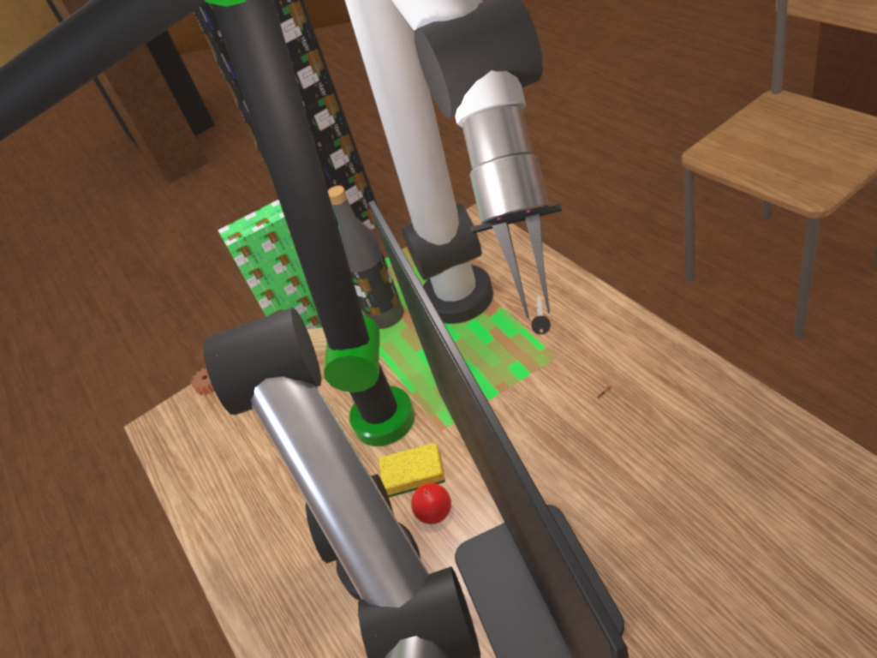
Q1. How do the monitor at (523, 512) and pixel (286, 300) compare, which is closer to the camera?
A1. The monitor at (523, 512)

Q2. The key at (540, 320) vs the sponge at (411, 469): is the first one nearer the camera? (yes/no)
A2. Yes

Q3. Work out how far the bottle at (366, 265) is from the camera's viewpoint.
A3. 1.38 m

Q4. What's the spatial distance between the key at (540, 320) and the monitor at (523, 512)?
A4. 0.25 m

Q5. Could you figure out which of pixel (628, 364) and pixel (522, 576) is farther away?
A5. Pixel (628, 364)

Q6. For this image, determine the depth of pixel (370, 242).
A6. 1.36 m

